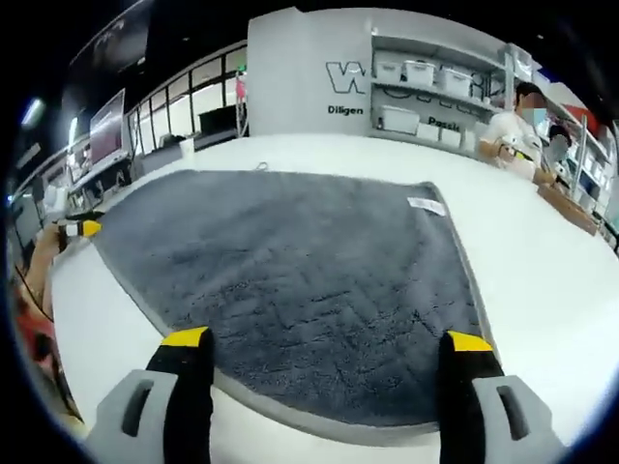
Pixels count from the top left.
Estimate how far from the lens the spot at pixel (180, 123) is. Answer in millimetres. About 3309 millimetres
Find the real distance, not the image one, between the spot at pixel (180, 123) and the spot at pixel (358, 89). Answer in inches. About 156.2 inches
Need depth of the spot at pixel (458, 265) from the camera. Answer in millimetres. About 158 millimetres
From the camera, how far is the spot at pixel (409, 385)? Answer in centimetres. About 8.2 centimetres
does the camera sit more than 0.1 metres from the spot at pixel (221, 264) Yes
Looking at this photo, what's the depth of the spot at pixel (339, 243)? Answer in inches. About 7.4 inches
